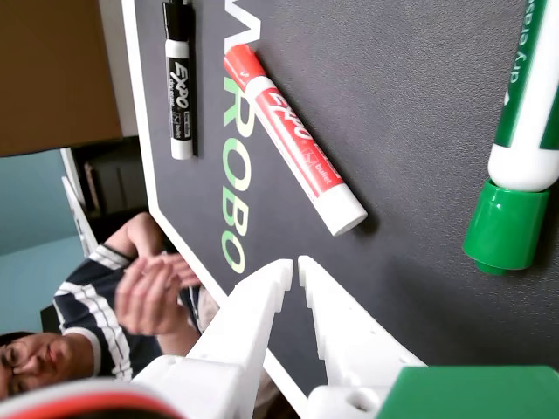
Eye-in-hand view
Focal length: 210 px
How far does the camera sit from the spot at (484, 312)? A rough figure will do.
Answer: 3 in.
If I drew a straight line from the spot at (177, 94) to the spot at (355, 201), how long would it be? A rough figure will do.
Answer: 7 in.
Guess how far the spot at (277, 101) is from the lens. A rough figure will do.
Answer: 5 in.
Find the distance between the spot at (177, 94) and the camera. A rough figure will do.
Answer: 8 in.
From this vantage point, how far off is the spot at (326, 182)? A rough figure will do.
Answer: 5 in.
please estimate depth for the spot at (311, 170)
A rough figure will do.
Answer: 5 in.
